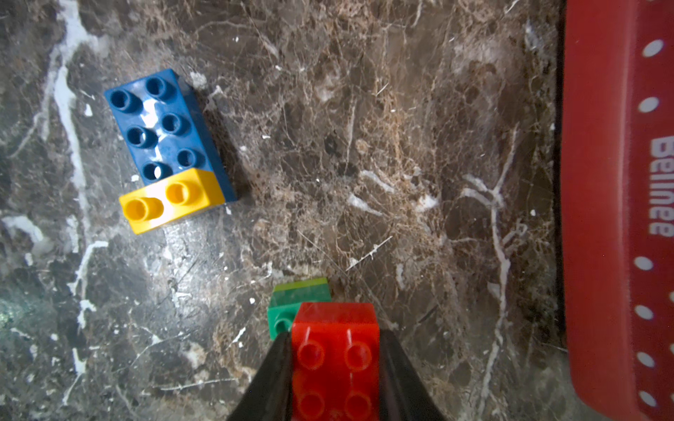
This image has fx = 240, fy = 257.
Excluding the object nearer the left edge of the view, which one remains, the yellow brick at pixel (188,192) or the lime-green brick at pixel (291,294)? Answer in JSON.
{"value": "the lime-green brick"}
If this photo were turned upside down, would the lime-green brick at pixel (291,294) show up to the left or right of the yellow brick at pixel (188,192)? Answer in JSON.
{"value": "left"}
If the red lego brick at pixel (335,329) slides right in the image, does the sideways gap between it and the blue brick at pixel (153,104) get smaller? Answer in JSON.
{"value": "no"}
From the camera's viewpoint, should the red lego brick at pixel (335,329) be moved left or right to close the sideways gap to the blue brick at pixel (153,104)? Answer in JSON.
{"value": "left"}
